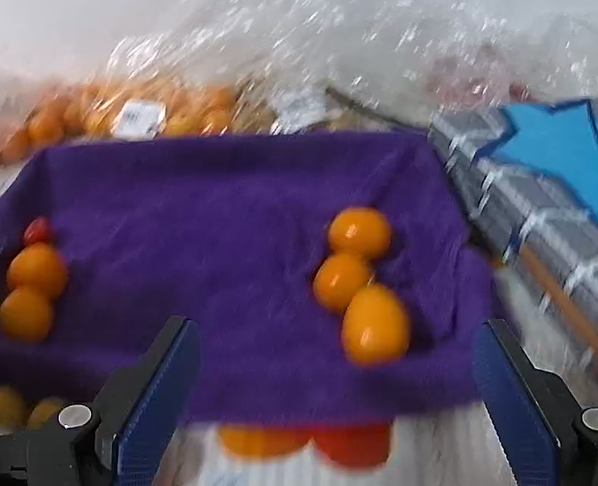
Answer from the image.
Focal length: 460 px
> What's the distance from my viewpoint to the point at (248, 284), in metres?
around 0.275 m
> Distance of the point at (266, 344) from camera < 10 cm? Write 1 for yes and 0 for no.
0
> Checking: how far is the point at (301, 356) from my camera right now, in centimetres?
around 23.4 cm
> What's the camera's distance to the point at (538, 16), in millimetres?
around 406 mm
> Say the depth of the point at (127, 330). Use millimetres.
around 254 mm
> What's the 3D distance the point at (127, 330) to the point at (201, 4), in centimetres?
around 33.3 cm
